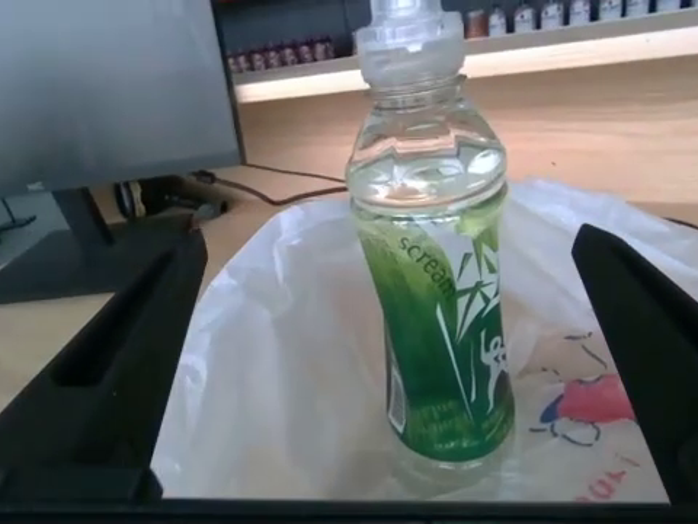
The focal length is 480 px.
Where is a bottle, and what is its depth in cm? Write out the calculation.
Position in the image: (436, 277)
Edge pixels: (358, 236), (498, 231)
Size in the image = sqrt((498 - 358)**2 + (236 - 231)**2) = 140 px
Real size ~ 5.6 cm
Depth = focal length * real size / size in the image = 480 * 5.6 / 140 = 19.2 cm
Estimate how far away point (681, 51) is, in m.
0.330
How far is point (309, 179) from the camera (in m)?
0.632
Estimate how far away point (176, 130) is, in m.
0.500
